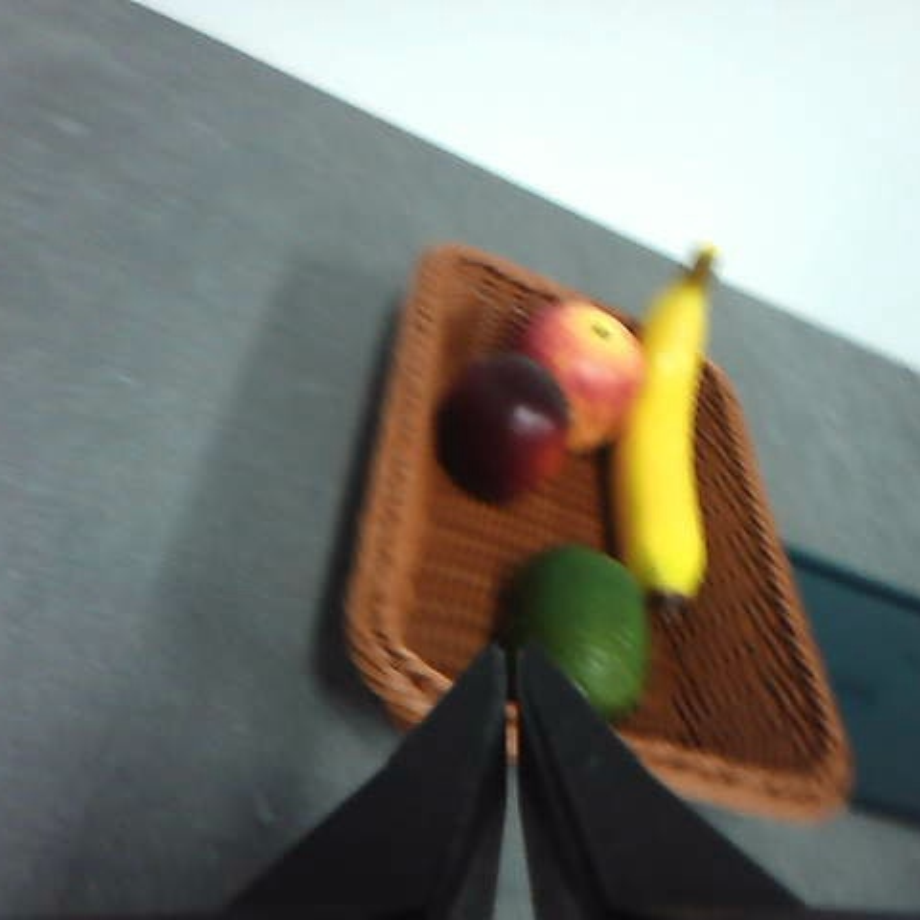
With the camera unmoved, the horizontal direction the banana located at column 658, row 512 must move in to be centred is left.
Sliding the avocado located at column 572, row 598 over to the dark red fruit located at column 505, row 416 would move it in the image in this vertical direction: up.
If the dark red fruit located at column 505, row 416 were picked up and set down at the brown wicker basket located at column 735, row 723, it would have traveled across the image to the right.
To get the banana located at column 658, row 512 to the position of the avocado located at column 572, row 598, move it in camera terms 1.8 inches left, 1.1 inches down and 3.3 inches back.
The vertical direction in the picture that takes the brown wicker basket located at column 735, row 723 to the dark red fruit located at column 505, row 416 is up.
